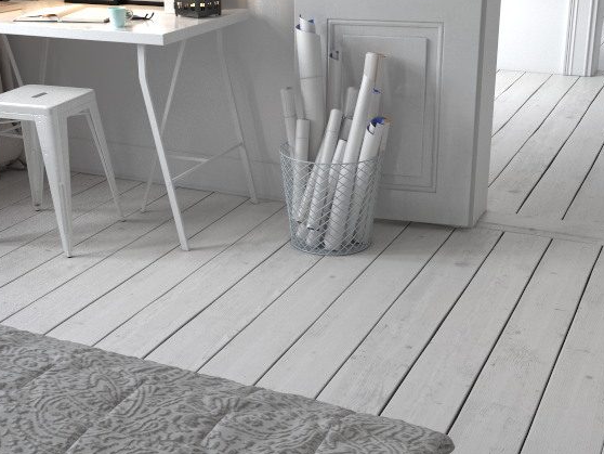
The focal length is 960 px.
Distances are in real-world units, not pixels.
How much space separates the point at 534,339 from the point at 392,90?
3.69 ft

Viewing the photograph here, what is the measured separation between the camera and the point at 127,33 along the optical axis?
3193mm

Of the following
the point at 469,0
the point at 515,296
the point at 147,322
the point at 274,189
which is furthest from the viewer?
the point at 274,189

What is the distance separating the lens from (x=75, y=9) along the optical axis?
3.56m

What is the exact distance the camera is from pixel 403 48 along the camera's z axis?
11.3 feet

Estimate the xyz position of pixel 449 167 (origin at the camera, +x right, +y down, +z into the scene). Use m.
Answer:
(0.54, -0.22, 3.54)

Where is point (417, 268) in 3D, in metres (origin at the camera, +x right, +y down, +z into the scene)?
(0.39, 0.14, 3.29)

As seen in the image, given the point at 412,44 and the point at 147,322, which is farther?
the point at 412,44

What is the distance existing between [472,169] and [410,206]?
0.26 metres

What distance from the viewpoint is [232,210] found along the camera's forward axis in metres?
3.85

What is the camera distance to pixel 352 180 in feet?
11.0

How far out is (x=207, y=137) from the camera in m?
3.99

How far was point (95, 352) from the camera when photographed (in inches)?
58.1

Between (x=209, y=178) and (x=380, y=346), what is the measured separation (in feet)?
5.06

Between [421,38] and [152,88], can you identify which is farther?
[152,88]

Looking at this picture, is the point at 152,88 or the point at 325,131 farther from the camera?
the point at 152,88

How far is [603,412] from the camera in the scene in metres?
2.44

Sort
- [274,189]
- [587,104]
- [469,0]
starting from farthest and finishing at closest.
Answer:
1. [587,104]
2. [274,189]
3. [469,0]

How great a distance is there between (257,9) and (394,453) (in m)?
2.76

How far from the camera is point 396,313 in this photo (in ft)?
9.70

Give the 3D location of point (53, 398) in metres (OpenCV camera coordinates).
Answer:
(-0.34, 0.23, 1.30)

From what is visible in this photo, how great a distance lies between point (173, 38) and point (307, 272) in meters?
0.91

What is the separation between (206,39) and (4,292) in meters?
1.36
